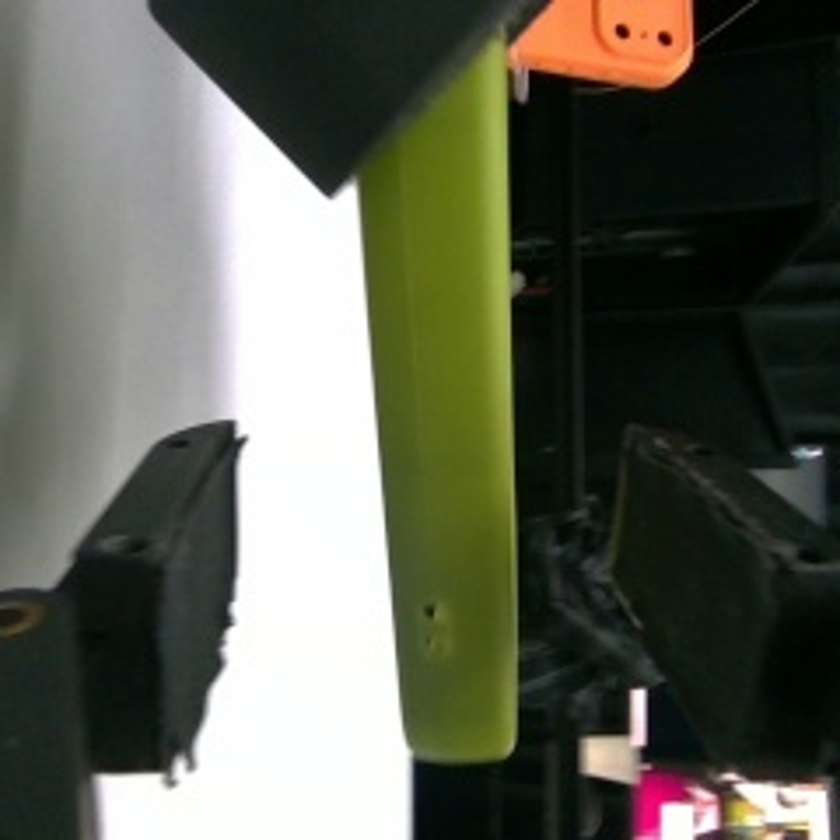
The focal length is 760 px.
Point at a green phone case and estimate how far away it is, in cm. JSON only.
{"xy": [432, 183], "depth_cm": 11.3}
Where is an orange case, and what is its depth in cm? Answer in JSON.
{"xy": [617, 43], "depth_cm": 31.3}
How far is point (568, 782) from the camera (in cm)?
123.8
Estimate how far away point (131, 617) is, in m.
0.069
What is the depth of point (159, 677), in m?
0.070
